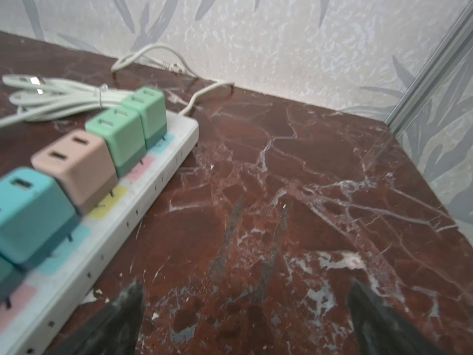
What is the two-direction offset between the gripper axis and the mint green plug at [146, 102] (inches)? 3.7 inches to the left, 2.1 inches up
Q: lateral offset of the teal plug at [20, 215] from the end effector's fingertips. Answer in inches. 4.9 inches to the left
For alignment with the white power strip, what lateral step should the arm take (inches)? 4.9 inches to the left
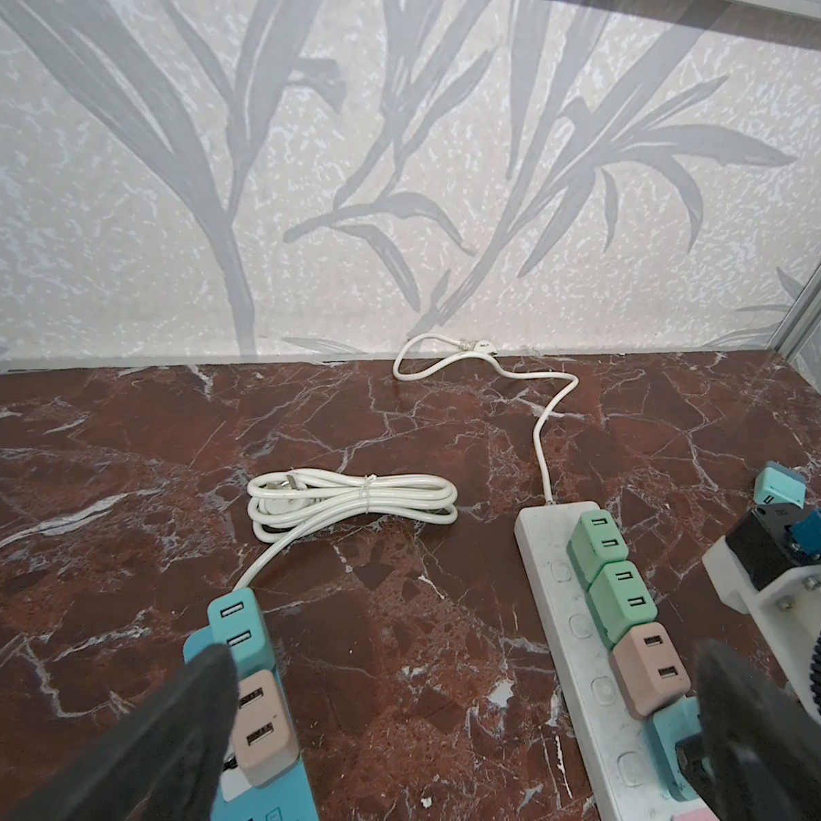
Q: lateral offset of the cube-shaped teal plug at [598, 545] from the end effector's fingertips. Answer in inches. 4.0 inches to the right
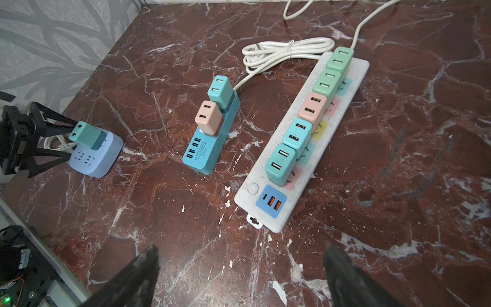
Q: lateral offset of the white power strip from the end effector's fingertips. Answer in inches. 1.1 inches to the right
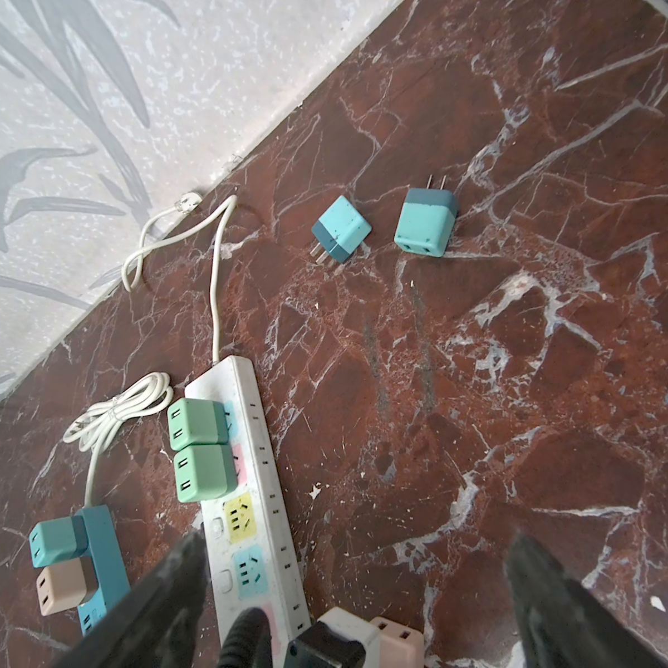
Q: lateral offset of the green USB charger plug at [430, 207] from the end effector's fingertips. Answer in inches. 2.7 inches to the right
